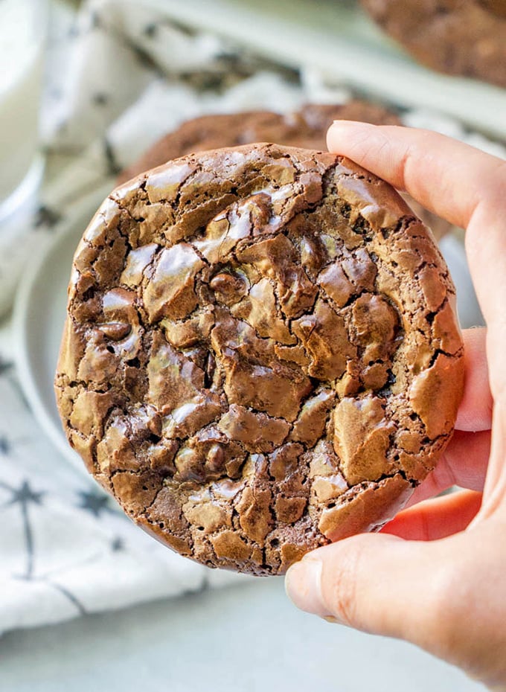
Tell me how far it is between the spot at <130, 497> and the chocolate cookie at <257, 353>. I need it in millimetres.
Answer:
41
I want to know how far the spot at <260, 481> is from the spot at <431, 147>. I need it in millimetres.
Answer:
79
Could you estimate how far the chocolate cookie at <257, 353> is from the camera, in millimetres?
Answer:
235
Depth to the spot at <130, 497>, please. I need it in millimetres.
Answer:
240
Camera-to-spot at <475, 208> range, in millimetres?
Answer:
232
